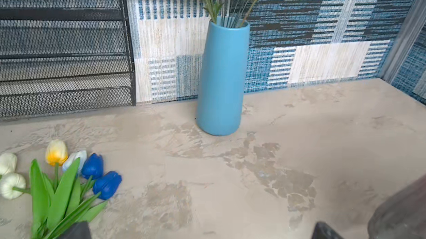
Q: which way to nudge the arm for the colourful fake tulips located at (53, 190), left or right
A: left
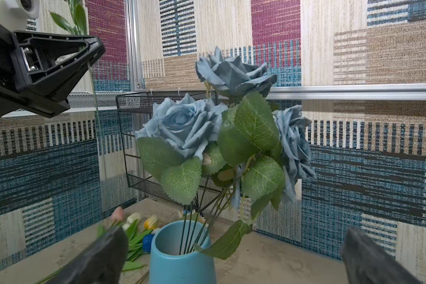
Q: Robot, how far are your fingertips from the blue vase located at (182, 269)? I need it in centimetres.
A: approx. 19.3 cm
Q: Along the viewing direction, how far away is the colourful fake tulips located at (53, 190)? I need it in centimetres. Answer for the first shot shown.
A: approx. 35.3 cm
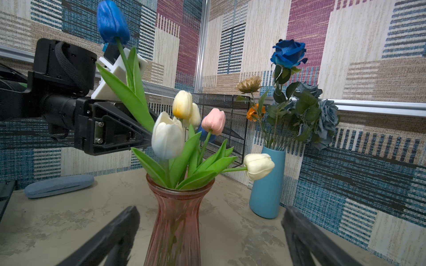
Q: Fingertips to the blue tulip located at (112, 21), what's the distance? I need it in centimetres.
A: approx. 21.6 cm
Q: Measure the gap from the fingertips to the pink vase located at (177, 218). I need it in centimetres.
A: approx. 12.9 cm
